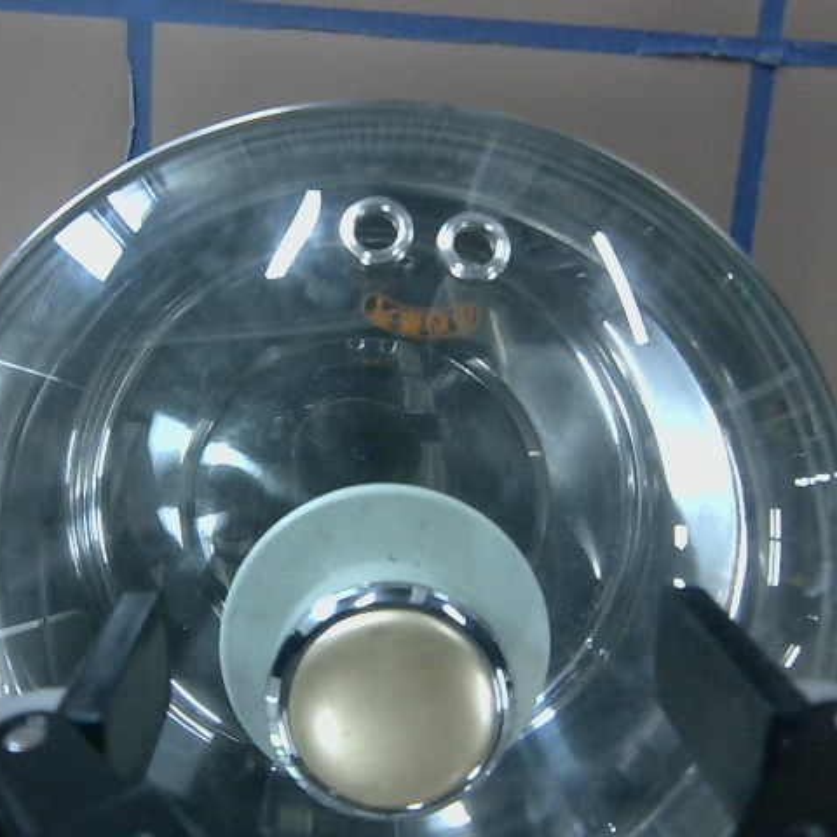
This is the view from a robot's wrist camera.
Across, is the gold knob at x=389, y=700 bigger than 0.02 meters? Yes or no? Yes
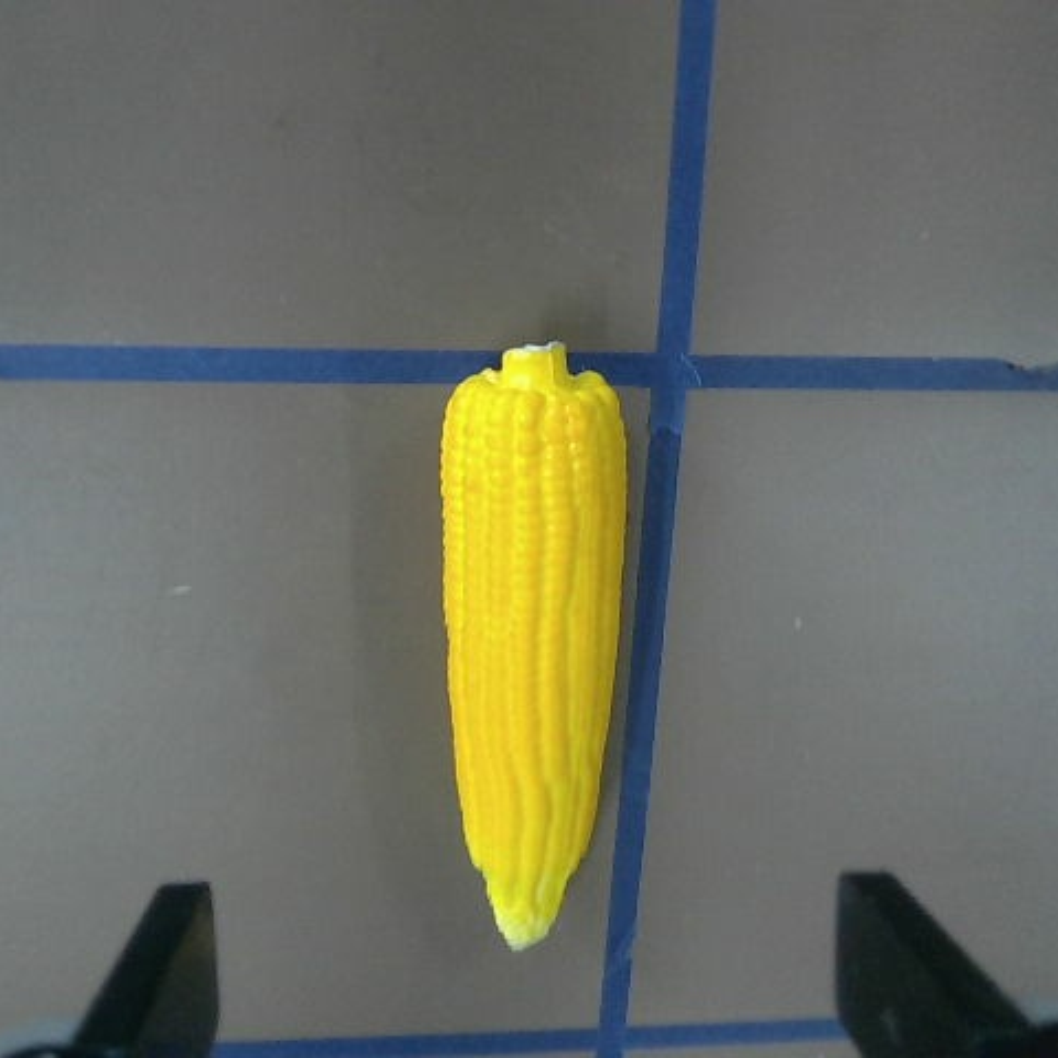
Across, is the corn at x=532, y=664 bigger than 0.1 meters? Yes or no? No
